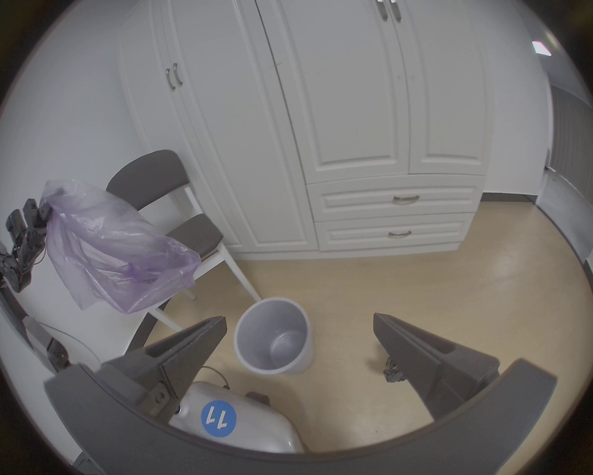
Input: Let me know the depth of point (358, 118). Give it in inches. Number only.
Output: 16.6
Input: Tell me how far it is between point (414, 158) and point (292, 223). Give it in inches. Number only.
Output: 22.3
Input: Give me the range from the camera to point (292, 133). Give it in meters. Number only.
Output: 0.492
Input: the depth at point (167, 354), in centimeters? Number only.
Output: 4.2
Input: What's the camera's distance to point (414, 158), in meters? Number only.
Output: 0.455
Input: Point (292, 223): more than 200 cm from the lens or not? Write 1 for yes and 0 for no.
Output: 0
